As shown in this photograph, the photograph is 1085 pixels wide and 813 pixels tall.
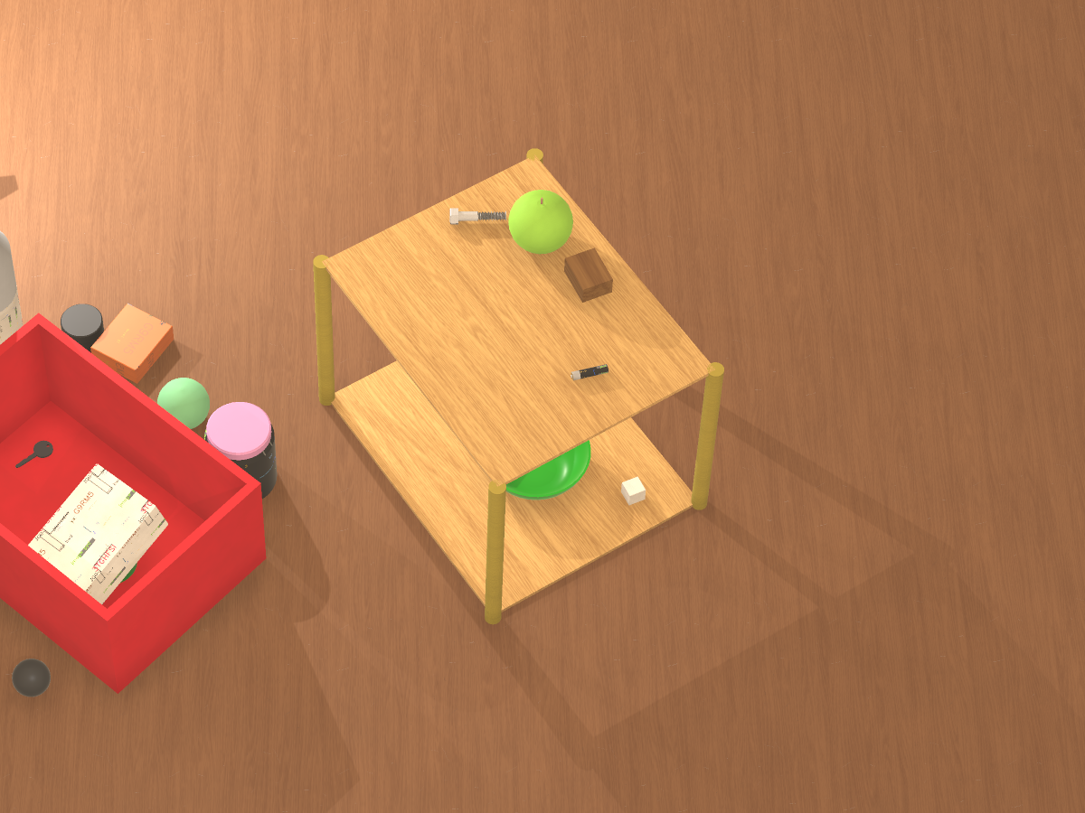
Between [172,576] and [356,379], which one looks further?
[356,379]

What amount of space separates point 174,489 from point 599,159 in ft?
2.554

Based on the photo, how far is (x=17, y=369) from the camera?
4.196 metres

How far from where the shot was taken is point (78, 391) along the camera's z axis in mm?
4226

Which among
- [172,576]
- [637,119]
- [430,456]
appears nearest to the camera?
[172,576]

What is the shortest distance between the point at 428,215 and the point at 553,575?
474 mm

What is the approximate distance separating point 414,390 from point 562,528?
0.282 metres

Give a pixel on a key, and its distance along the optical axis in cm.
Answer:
[38, 452], 426.1 cm

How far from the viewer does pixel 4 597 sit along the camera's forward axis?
13.547ft

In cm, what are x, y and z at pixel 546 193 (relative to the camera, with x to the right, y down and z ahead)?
(0.5, -25.7, 407.0)

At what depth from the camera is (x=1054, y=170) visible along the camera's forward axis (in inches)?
180.30

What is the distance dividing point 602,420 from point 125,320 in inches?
28.89

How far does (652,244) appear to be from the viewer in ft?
14.719

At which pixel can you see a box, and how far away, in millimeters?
(99, 533), 4092 millimeters

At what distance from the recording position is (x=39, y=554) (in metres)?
4.093

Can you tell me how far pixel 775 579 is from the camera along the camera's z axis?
419.2cm

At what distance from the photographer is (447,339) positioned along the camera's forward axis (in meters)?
4.026

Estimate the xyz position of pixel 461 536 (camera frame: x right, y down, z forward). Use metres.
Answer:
(-0.101, 0.162, 4.208)

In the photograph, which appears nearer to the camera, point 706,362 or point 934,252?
point 706,362
